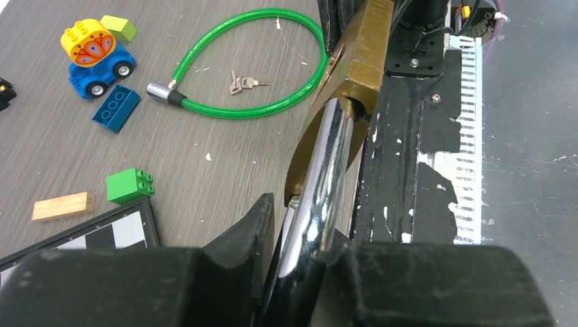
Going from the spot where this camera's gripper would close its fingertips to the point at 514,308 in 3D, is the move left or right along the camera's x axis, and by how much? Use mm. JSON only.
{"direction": "right", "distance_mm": 27}

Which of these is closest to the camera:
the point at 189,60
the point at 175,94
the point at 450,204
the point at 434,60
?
the point at 450,204

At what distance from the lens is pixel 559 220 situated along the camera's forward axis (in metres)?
0.294

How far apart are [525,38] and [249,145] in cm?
37.8

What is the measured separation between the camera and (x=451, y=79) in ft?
1.198

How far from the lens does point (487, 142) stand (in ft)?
1.089

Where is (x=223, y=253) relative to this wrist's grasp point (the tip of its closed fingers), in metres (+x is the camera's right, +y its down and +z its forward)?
(-0.013, 0.004, -0.075)

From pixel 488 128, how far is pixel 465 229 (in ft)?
0.405

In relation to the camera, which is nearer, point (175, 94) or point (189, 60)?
point (175, 94)

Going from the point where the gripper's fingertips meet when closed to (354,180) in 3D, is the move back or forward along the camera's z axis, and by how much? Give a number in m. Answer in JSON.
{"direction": "forward", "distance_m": 0.193}

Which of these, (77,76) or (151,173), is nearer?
(151,173)

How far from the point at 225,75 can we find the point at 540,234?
0.416m

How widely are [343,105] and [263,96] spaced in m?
0.346

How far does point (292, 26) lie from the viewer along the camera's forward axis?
0.437 metres

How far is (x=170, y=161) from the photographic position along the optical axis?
38.6cm

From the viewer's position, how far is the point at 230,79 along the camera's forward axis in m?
0.420

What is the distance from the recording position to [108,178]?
0.354 meters

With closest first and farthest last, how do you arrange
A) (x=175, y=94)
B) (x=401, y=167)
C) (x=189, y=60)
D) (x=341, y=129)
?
(x=341, y=129) < (x=401, y=167) < (x=175, y=94) < (x=189, y=60)

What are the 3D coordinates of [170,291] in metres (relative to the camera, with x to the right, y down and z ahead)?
(-0.013, 0.014, 0.032)

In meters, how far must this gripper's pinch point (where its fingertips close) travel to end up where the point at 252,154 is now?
0.229

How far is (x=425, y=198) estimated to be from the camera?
12.62 inches

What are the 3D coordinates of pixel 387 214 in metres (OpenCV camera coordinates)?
(0.108, 0.055, 0.323)

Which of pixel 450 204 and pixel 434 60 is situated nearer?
pixel 450 204

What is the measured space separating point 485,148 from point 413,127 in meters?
0.081

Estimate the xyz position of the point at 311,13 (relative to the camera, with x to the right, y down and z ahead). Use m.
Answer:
(0.034, -0.227, 0.442)

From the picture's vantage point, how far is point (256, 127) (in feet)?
1.266

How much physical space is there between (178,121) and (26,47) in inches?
13.95
